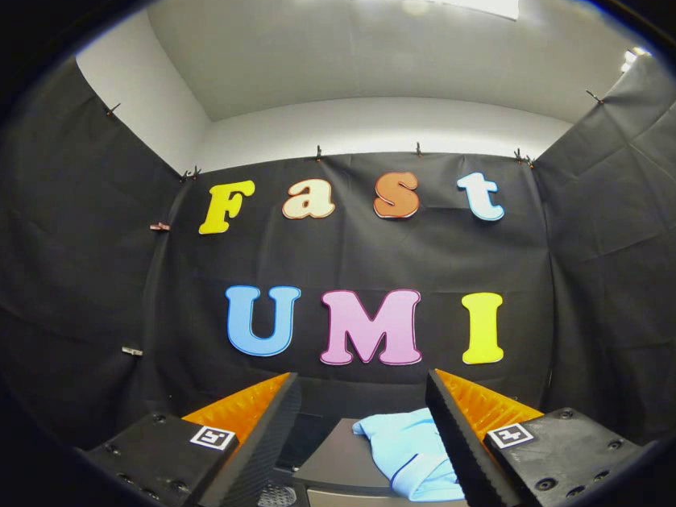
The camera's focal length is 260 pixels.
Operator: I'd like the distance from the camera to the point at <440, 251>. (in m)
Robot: Approx. 0.965 metres
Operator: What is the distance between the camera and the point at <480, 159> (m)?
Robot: Approx. 1.122 metres
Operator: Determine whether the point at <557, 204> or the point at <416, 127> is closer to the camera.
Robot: The point at <557, 204>
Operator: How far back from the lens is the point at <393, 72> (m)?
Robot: Approx. 1.805 metres
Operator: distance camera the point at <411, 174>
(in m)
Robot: Approx. 1.150 metres
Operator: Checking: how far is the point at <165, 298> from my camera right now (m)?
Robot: Approx. 1.100 metres
